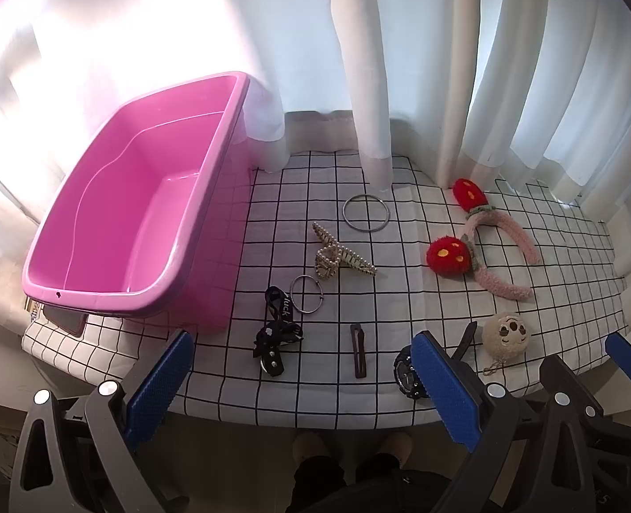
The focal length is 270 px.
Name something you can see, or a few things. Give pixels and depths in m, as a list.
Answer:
- pink tub (135, 207): 0.399 m

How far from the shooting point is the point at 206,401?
0.285 metres

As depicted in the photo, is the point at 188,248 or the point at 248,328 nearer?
the point at 188,248

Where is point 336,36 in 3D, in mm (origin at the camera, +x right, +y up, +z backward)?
(35, 326, -307)

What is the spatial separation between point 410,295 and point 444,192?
0.214m

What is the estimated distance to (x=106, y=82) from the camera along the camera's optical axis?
0.898 feet

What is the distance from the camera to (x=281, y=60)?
0.338 meters

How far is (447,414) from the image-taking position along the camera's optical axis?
0.074 meters

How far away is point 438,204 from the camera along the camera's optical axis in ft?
1.388

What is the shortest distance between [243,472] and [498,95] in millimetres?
1336

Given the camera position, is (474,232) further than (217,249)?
Yes

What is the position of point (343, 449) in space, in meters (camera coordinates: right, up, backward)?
(0.118, -0.748, -0.857)

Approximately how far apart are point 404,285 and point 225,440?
3.295 feet

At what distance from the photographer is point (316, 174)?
18.19 inches

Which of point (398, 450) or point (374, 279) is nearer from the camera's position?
point (374, 279)

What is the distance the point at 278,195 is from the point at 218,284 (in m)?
0.207

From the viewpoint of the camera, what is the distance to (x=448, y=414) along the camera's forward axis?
73 millimetres

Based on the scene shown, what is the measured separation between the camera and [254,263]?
1.260ft
